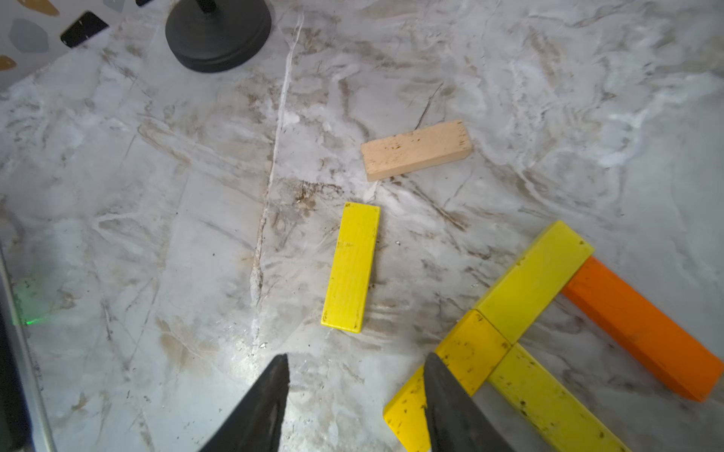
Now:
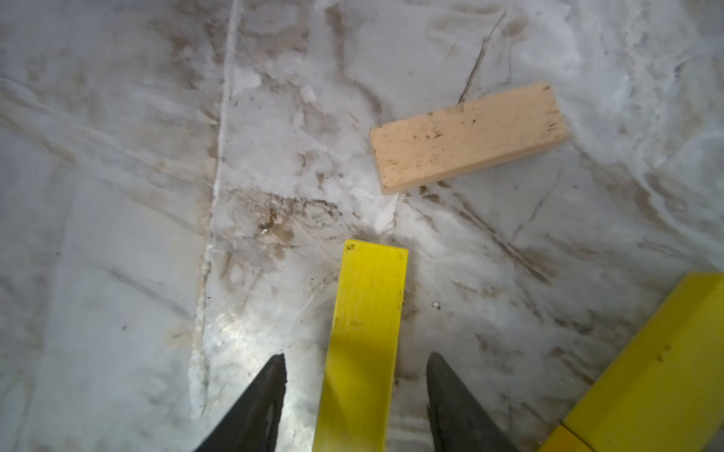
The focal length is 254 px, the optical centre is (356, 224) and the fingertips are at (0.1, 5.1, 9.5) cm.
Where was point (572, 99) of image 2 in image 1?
[480, 129]
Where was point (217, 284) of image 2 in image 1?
[269, 231]
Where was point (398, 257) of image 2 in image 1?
[374, 210]
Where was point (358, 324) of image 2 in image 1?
[350, 245]
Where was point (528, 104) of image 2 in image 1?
[449, 130]
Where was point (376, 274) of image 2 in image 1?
[361, 218]
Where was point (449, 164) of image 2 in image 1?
[404, 162]
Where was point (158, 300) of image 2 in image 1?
[234, 239]
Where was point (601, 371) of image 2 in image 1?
[494, 280]
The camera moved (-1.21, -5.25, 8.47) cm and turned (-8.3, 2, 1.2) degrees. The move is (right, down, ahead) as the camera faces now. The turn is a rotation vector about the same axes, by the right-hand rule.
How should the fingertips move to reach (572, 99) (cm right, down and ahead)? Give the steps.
Match in image 1: (480, 129)
Lens distortion: small
With the camera's turn undone = (480, 129) rotated by (8.3, -2, -1.2) degrees = (475, 84)
Shift in x = 475 − 572 = -97 px
Pixels from centre = 475 − 356 = 119 px
Depth = (focal length × move right − pixels from centre × move ahead) ÷ shift = (254 × (-1.21) − 119 × 8.47) ÷ (-97) = (-307.34 − 1007.93) ÷ (-97) = -1315.27 ÷ (-97) = 13.6 cm
Right of the camera ≈ 11.6 cm
Down from the camera ≈ -6.3 cm
From the fingertips = (right, down, depth) − fingertips = (11.6, -6.3, 13.6) − (0.1, 5.1, 9.5) = (11.5, -11.4, 4.1) cm
Between the fingers? no
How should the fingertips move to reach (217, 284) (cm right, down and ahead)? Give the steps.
Match in image 1: (269, 231)
Lens distortion: small
With the camera's turn undone = (269, 231) rotated by (8.3, -2, -1.2) degrees = (258, 196)
Shift in y = 196 − 284 = -88 px
Pixels from centre = 196 − 224 = -28 px
Depth = (focal length × move down − pixels from centre × move ahead) ÷ shift = (254 × (-5.25) − (-28) × 8.47) ÷ (-88) = (-1333.5 − (-237.16)) ÷ (-88) = -1096.34 ÷ (-88) = 12.5 cm
Right of the camera = (x − centre x) × depth ÷ focal length = (217 − 356) × 12.5 ÷ 254 = -6.8 cm
Down from the camera = (y − centre y) × depth ÷ focal length = (284 − 224) × 12.5 ÷ 254 = 3.0 cm
From the fingertips = (right, down, depth) − fingertips = (-6.8, 3.0, 12.5) − (0.1, 5.1, 9.5) = (-6.9, -2.1, 3.0) cm
Between the fingers? no
